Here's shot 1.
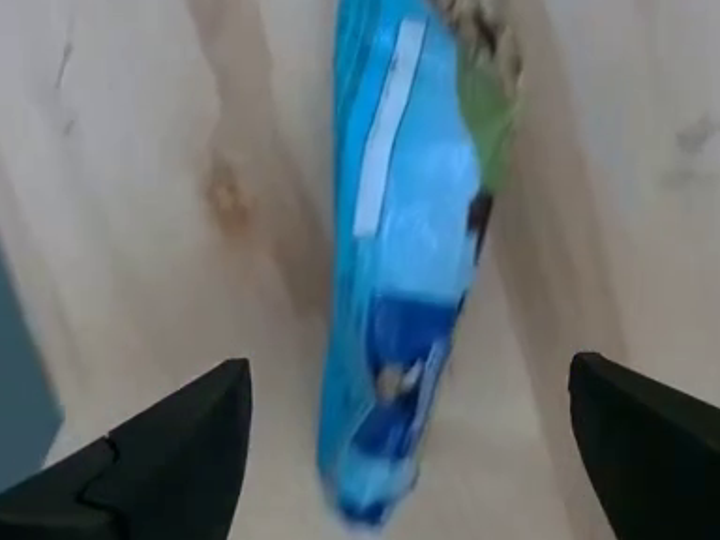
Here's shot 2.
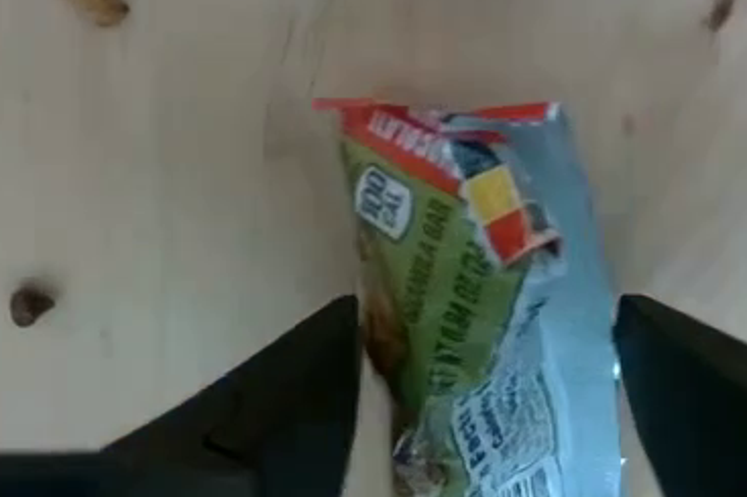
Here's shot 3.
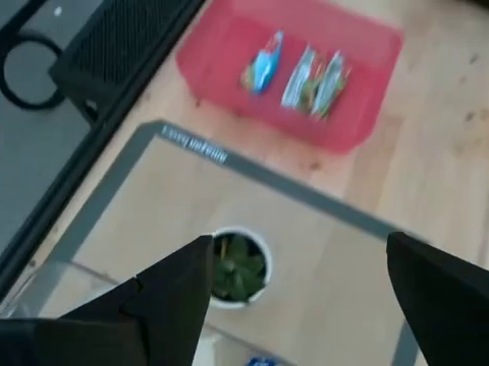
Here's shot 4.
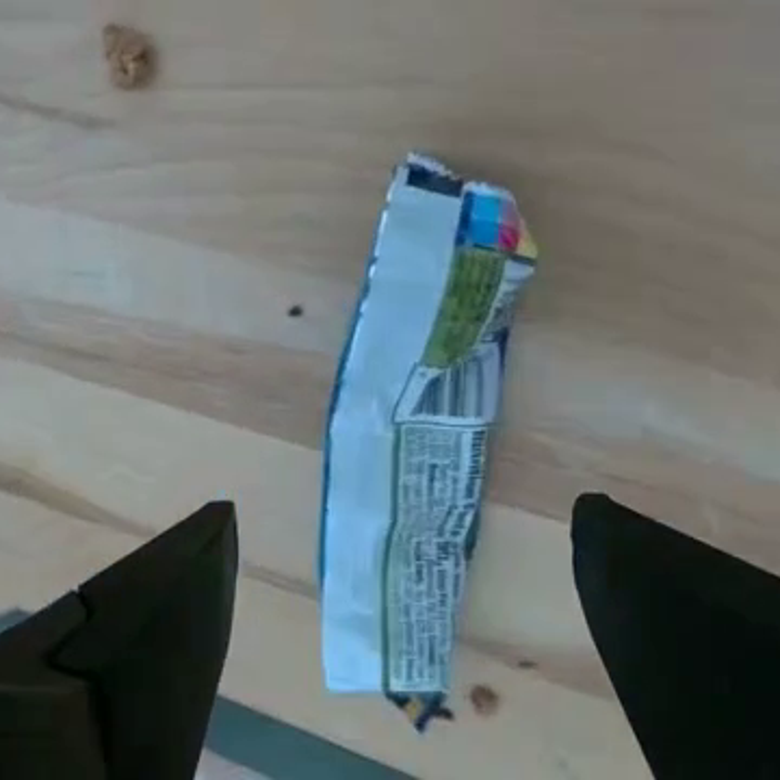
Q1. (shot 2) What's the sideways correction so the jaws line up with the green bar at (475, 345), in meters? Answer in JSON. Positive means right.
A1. {"right_m": -0.004}

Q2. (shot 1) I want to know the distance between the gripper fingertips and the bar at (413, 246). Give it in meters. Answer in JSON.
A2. {"result_m": 0.023}

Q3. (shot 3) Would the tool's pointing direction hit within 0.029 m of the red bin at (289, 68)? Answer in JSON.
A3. {"result": false}

